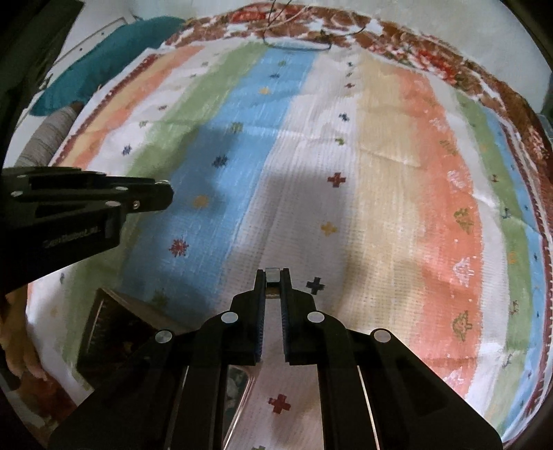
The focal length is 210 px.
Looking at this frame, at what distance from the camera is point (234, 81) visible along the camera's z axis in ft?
1.082

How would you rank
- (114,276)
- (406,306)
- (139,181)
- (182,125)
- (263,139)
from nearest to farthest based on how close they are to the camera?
(139,181) → (406,306) → (114,276) → (263,139) → (182,125)

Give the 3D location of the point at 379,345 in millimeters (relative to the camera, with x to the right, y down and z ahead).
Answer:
(37, 43, 61)

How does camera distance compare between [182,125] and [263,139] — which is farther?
[182,125]

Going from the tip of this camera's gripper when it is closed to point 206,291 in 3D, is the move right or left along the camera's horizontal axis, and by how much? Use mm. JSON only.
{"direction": "left", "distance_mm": 67}

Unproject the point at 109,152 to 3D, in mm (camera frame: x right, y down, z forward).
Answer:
(-297, -131, 275)

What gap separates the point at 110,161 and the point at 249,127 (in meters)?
0.243

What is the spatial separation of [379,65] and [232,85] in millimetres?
354

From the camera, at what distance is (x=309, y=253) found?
0.637 ft

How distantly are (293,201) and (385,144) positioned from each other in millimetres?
158

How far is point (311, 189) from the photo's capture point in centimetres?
22.1

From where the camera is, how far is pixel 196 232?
212 millimetres

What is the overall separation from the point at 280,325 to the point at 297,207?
115mm

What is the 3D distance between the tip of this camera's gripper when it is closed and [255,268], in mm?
67

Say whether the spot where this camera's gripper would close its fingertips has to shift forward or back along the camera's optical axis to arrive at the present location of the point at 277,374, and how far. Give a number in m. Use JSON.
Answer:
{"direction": "forward", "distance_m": 0.021}

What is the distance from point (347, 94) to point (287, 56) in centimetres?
20.5

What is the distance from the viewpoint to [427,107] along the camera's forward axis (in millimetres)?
294

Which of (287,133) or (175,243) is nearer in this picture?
(175,243)

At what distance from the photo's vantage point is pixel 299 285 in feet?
0.599

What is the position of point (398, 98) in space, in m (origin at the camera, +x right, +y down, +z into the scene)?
(0.234, -0.244, 0.301)

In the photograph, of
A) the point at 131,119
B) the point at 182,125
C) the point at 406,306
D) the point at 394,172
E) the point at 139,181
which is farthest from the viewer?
the point at 131,119

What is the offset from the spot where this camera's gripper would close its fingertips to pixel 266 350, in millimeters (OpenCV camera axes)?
(-9, 71, 33)

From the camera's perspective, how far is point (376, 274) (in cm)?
18.2

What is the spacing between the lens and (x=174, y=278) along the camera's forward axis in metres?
0.193

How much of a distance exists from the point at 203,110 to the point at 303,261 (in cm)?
28.4

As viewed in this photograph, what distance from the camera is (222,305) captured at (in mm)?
181
